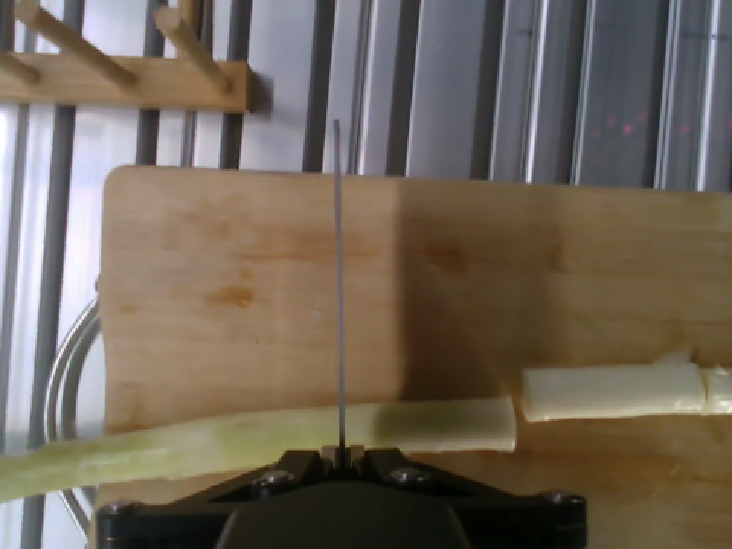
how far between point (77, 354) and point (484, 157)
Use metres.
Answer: About 0.213 m apart.
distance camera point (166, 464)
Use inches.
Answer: It's about 11.9 in away.
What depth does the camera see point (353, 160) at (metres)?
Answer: Estimated at 0.323 m.
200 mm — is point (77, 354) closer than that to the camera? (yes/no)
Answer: no
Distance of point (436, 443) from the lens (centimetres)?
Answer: That's 30.3 cm.
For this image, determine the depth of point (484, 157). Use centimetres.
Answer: Depth: 32.3 cm.
